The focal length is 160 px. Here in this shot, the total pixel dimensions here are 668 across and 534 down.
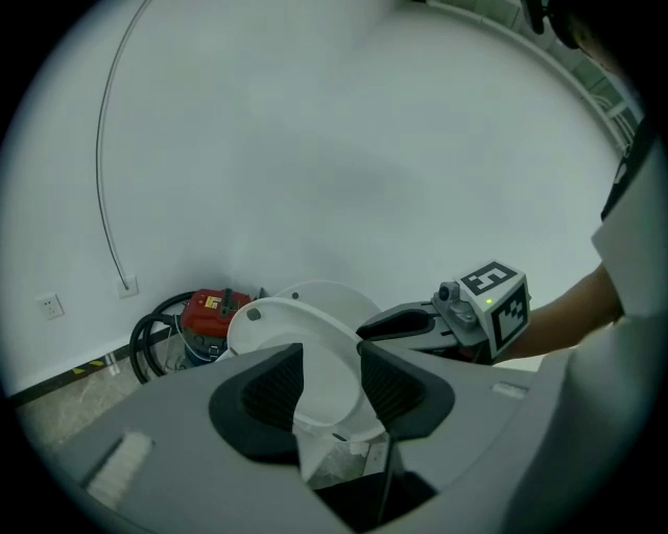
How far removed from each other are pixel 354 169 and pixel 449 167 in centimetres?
35.9

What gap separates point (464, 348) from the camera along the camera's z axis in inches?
4.82

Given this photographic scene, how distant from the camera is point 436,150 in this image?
0.441 meters

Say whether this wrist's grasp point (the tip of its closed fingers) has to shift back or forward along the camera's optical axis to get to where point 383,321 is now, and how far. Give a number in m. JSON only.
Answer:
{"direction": "forward", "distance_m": 0.085}

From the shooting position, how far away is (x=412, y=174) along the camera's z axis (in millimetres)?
495

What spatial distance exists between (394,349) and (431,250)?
1.816ft

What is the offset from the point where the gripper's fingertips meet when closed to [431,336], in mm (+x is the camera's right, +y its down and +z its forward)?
(94, 20, 33)

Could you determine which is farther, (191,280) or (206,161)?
(191,280)

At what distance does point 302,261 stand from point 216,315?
422 mm

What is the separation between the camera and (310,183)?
0.626m

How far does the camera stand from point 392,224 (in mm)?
560

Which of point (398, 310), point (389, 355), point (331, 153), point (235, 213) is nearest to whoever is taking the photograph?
point (389, 355)

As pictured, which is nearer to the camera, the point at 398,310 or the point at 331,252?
the point at 398,310

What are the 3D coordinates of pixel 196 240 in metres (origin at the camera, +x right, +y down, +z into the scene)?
(-0.604, -0.116, 0.556)

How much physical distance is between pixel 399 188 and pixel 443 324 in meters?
0.528

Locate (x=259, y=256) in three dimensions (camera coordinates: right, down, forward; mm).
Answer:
(-402, -58, 794)

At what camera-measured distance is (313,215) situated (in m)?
0.654

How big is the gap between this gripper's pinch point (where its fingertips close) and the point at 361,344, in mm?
12

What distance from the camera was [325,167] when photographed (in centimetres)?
59.3

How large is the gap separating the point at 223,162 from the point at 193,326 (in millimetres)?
637

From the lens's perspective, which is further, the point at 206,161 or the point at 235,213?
the point at 235,213

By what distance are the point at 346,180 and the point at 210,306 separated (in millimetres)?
726

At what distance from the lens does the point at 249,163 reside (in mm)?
569

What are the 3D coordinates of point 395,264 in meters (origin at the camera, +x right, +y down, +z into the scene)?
(0.234, -0.009, 0.589)

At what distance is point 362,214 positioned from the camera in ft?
1.931

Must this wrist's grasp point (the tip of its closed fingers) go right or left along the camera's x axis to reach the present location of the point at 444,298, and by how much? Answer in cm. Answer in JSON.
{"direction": "right", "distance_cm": 12.6}

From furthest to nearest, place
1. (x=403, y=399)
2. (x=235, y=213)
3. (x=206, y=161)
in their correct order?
(x=235, y=213) → (x=206, y=161) → (x=403, y=399)
